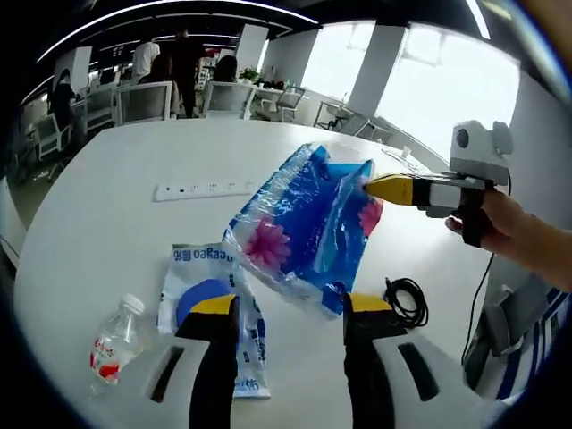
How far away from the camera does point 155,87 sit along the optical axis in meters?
0.83

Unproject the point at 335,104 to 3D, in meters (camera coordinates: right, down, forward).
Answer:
(0.776, -1.911, 2.862)

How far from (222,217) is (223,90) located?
1.54 meters

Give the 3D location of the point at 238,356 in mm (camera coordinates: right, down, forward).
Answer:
(-60, 162, 162)

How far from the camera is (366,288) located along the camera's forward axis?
289 mm

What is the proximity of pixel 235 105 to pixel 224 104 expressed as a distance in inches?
4.20

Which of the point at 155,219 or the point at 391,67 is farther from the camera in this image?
the point at 391,67

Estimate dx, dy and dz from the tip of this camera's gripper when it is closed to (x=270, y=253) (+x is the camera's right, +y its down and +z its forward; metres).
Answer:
(-0.013, -0.020, 0.016)

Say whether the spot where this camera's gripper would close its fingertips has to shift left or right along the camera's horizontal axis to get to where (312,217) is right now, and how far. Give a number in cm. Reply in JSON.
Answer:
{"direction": "right", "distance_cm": 2.0}

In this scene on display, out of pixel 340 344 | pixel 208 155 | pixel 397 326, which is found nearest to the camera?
pixel 397 326

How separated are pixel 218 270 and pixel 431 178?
27.6 centimetres

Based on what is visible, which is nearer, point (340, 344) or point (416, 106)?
point (340, 344)

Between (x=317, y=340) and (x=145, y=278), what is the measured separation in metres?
0.25

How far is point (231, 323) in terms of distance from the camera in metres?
0.08

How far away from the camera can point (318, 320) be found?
229mm

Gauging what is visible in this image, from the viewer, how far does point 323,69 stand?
3039 mm

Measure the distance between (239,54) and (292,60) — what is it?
62.17 inches

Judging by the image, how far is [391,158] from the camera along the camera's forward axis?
3.531ft

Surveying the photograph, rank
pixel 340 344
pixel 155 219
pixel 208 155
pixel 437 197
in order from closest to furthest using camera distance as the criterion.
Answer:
pixel 437 197
pixel 340 344
pixel 155 219
pixel 208 155

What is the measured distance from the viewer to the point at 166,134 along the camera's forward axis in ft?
1.77

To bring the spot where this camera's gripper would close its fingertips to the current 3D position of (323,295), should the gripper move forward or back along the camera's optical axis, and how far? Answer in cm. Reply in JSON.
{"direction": "forward", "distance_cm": 2.4}

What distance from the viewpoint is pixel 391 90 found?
1993mm

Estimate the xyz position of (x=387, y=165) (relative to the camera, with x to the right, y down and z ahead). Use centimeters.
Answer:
(51.6, -25.4, 90.1)

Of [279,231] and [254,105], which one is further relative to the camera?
[254,105]

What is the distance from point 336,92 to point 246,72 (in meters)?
1.70

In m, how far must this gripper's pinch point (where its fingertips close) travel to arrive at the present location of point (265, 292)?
0.14

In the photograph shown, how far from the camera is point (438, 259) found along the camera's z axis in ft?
1.33
